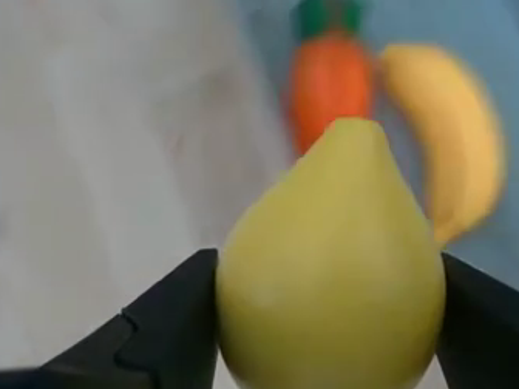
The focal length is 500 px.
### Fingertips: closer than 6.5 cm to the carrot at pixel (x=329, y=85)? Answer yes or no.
No

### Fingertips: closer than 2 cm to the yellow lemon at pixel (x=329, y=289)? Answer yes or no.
No

